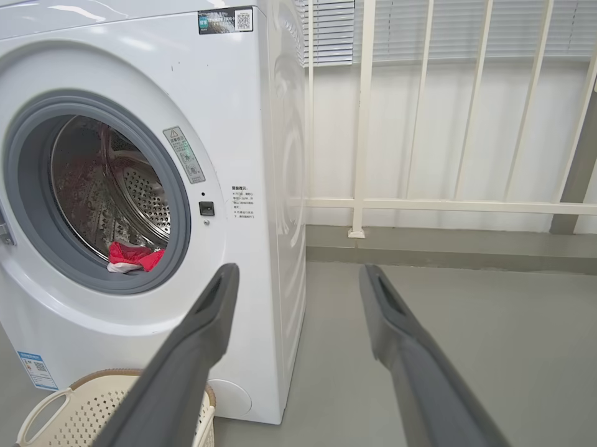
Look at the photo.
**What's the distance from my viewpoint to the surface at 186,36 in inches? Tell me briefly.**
14.8 inches, roughly.

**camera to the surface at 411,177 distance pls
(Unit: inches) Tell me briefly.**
Depth: 53.5 inches.

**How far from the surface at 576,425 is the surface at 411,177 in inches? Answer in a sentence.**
It's about 39.0 inches.

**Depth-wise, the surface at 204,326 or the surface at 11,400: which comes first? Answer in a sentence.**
Pretty sure it's the surface at 204,326.

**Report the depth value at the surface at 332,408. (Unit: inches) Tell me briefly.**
Somewhere near 25.6 inches.

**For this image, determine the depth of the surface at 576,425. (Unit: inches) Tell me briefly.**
Close to 23.2 inches.

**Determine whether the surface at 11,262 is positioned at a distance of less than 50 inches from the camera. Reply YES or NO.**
YES

